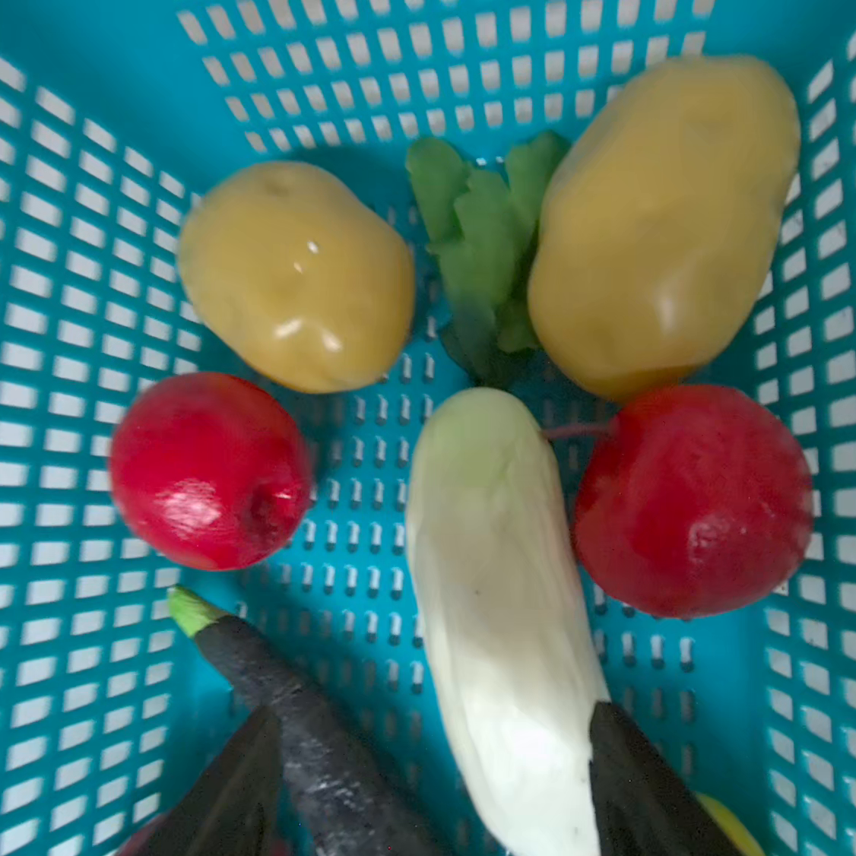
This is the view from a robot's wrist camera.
the eggplant at [318, 734] offset from gripper (L/R)	3.6 cm left
pre-approach end effector alignment for the leaf at [483, 245]	1.9 cm right and 6.6 cm up
TCP lateral offset to the white radish at [501, 632]	1.9 cm right
the white radish at [501, 632] depth along approach from the gripper tips	3.6 cm
the leaf at [483, 245] distance along gripper axis	11.8 cm
lens-to-eggplant at [318, 734] distance	16.3 cm
